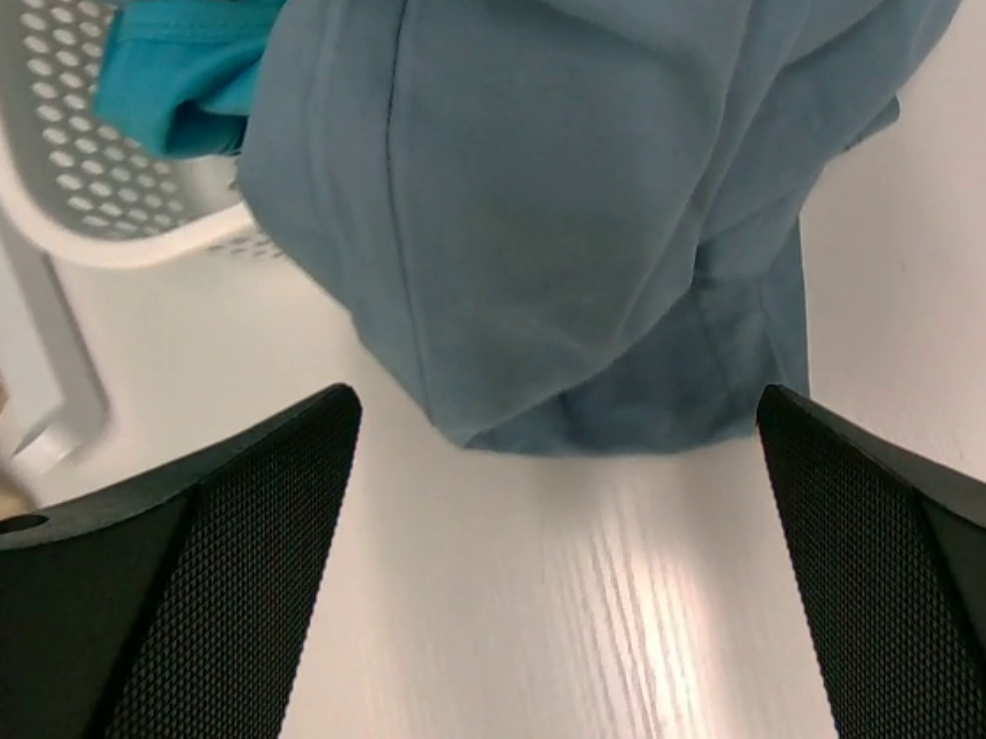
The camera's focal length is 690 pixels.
<question>How much left-right adjustment before the fingers are lined up with the cloth at (179,76)?
A. right 0.119 meters
B. left 0.119 meters</question>
<answer>B</answer>
<question>What is the remaining forward travel for the fingers to reach the cloth at (179,76)?
A. 0.112 meters
B. 0.051 meters</question>
<answer>A</answer>
<question>How far is the white laundry basket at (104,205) laterally from where the fingertips are?
A. right 0.186 meters
B. left 0.186 meters</question>
<answer>B</answer>
<question>how far forward along the gripper's pointing direction is the white laundry basket relative to the finger tips
A. 0.130 meters
B. 0.085 meters
C. 0.056 meters</question>
<answer>A</answer>
